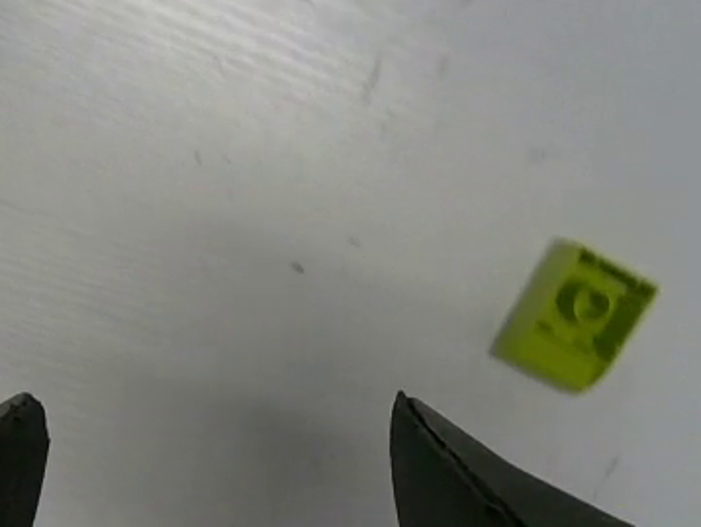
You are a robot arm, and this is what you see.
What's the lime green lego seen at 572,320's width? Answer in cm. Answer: 3.8 cm.
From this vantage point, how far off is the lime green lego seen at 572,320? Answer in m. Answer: 0.262 m.
